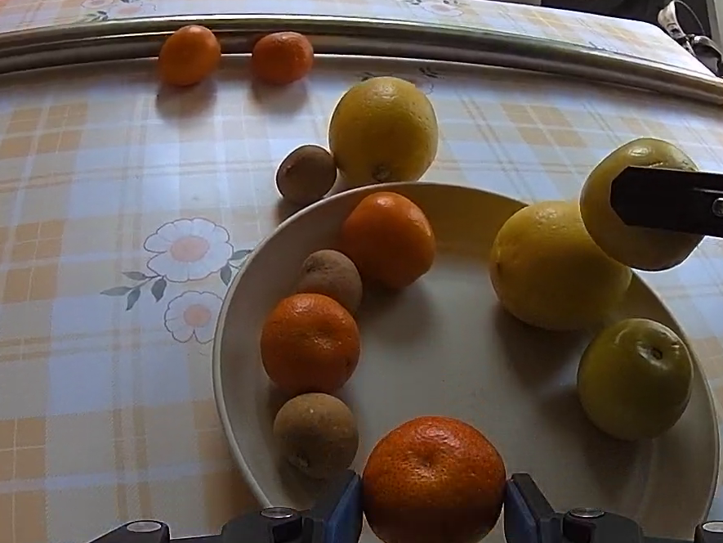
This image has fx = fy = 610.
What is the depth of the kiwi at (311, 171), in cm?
27.6
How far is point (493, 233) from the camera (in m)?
0.282
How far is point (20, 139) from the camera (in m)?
0.266
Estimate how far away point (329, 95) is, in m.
0.350
